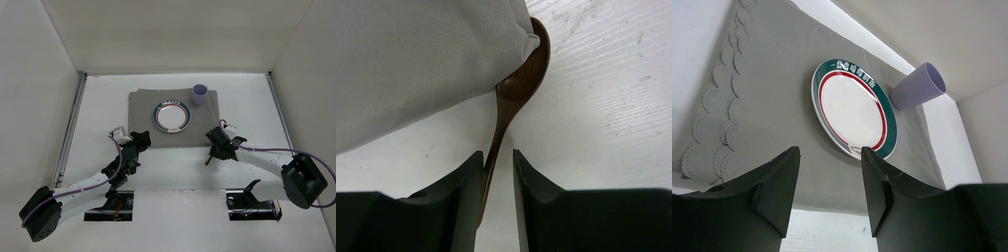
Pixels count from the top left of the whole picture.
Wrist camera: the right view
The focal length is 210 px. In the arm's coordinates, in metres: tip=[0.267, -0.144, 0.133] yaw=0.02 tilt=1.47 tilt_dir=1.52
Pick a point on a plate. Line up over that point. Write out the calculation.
Plate: at (853, 107)
Spot straight below the gripper: (772, 188)
Offset right in the image ≈ 0.122 m
Offset up in the image ≈ 0.169 m
Image right, in the arm's axes = (cos(yaw), sin(yaw)) = (cos(0.02), sin(0.02)) = (1.000, 0.020)
Image up, in the arm's axes = (-sin(yaw), cos(yaw)) = (-0.020, 1.000)
Move = offset right · image right + offset up · image up = 0.122 · (1.000, 0.020) + 0.169 · (-0.020, 1.000) = (0.119, 0.171) m
Goal = tip + move = (0.267, -0.144) + (0.119, 0.171) = (0.386, 0.027) m
Distance to move = √(0.119² + 0.171²) = 0.208 m
Lined up before moving (within 0.02 m)? 0.208 ≥ 0.02, so no
